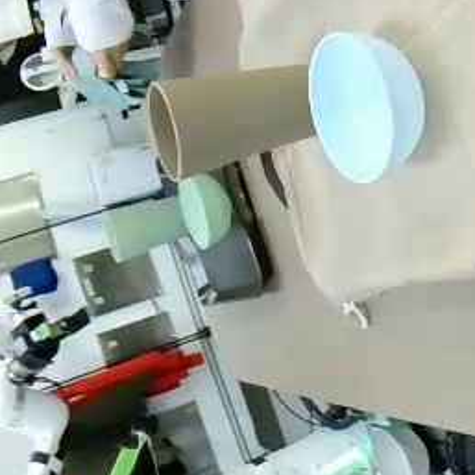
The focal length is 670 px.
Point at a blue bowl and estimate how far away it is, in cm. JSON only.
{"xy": [370, 108], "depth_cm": 46.5}
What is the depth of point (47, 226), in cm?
434.0
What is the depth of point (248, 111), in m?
0.544
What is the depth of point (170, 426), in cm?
464.9
